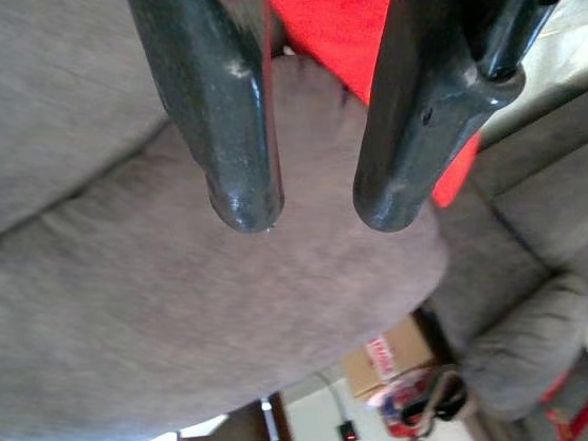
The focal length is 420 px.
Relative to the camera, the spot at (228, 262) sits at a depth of 297 millimeters.
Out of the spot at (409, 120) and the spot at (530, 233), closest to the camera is the spot at (409, 120).
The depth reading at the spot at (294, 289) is 311 millimeters.
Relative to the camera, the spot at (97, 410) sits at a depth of 361 millimeters.
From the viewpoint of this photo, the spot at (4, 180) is 304 millimeters away.
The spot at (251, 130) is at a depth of 62 millimeters.
